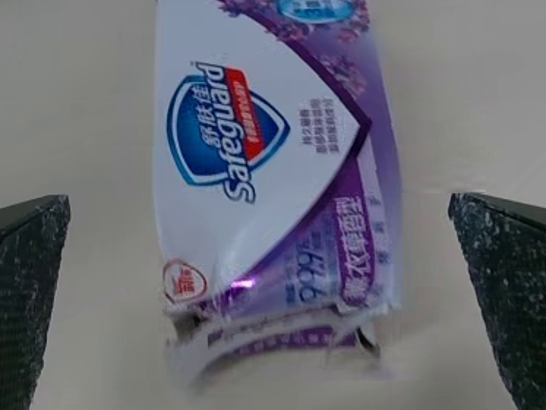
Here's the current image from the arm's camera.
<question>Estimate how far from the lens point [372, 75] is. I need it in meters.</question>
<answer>0.143 m</answer>
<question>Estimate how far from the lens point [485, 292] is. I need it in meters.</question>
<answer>0.100 m</answer>
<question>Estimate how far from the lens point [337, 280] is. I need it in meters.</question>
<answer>0.117 m</answer>
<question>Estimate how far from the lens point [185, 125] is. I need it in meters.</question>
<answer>0.131 m</answer>
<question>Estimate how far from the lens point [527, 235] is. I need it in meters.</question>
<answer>0.086 m</answer>
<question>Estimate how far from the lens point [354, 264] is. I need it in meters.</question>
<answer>0.119 m</answer>
